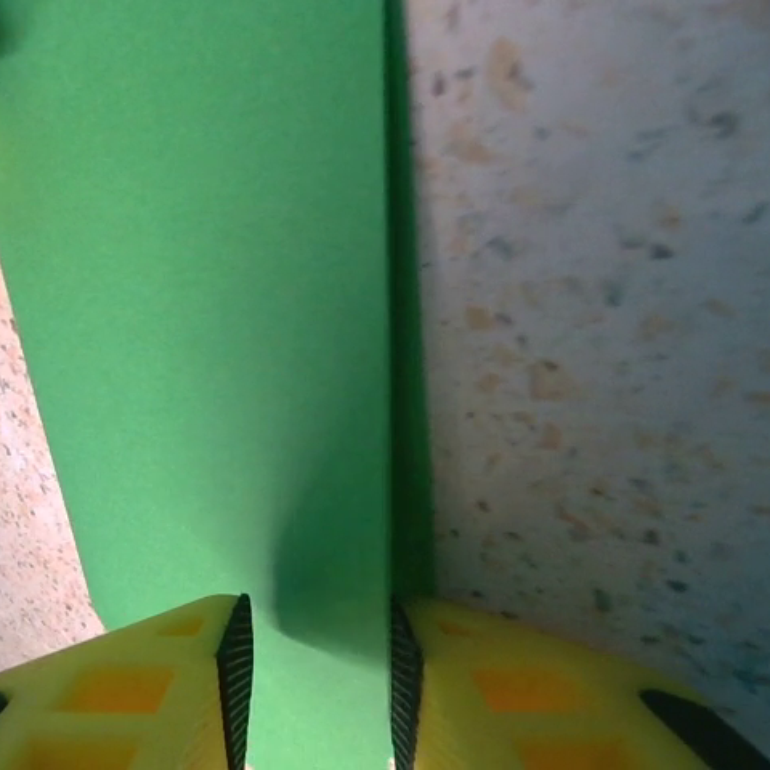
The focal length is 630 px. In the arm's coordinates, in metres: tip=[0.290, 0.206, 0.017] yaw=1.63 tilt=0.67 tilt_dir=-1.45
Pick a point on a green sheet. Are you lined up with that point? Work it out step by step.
Green sheet: at (180, 156)
Going straight down, the gripper lands at: (348, 593)
Gap right in the picture ≈ -0.030 m
Gap up in the picture ≈ 0.063 m
Picture right, in the arm's axes = (cos(yaw), sin(yaw)) = (cos(1.63), sin(1.63)) = (-0.059, 0.998)
Picture up, in the arm's axes = (-sin(yaw), cos(yaw)) = (-0.998, -0.059)
Move = gap right × picture right + gap up × picture up = -0.030 × (-0.059, 0.998) + 0.063 × (-0.998, -0.059) = (-0.061, -0.034) m
Goal = tip + move = (0.290, 0.206) + (-0.061, -0.034) = (0.229, 0.172) m
Distance to move = √((-0.061)² + (-0.034)²) = 0.070 m
Lined up (within 0.02 m)? 0.070 ≥ 0.02, so no
